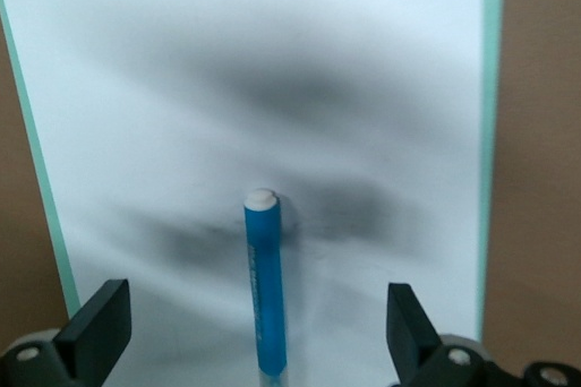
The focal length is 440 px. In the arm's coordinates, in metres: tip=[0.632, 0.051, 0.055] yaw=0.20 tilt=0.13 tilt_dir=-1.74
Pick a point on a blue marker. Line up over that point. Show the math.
Blue marker: pixel (262, 211)
Spot straight below the gripper: (272, 238)
Offset right in the picture ~ -0.004 m
Offset up in the picture ~ 0.014 m
Picture right, in the arm's axes = (cos(yaw), sin(yaw)) = (cos(0.20), sin(0.20)) = (0.980, 0.199)
Picture up, in the arm's axes = (-sin(yaw), cos(yaw)) = (-0.199, 0.980)
Move = offset right * picture right + offset up * picture up = -0.004 * (0.980, 0.199) + 0.014 * (-0.199, 0.980) = (-0.007, 0.013) m
Goal = tip + move = (0.632, 0.051) + (-0.007, 0.013) = (0.625, 0.064) m
Distance to move = sqrt((-0.007)**2 + 0.013**2) = 0.015 m
Already lined up (within 0.02 m)? 0.015 < 0.02, so yes
